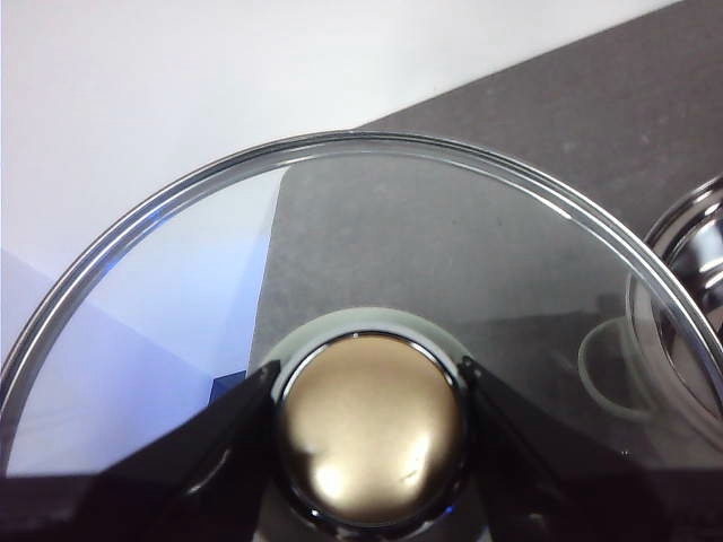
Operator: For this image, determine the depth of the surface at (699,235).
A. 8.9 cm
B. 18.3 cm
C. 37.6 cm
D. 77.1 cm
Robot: C. 37.6 cm
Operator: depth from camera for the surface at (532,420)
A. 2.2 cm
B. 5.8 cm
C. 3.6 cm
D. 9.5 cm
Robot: D. 9.5 cm
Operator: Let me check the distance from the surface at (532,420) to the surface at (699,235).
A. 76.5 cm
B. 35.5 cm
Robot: B. 35.5 cm
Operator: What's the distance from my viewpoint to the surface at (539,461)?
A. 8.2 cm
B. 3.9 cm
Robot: A. 8.2 cm
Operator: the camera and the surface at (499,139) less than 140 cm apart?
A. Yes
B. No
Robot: A. Yes
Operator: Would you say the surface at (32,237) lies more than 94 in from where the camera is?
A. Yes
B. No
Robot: B. No
